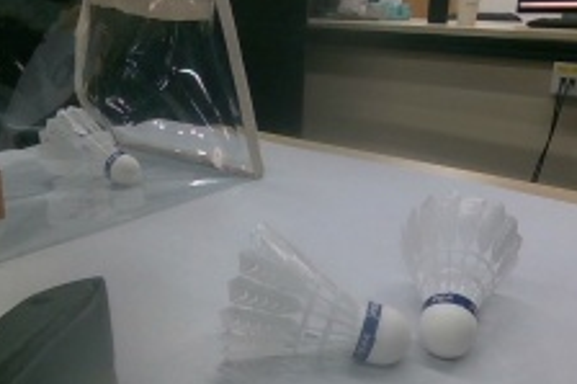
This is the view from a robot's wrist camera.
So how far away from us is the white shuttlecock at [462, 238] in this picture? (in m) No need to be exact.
around 0.27 m
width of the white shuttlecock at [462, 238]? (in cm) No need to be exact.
around 5 cm
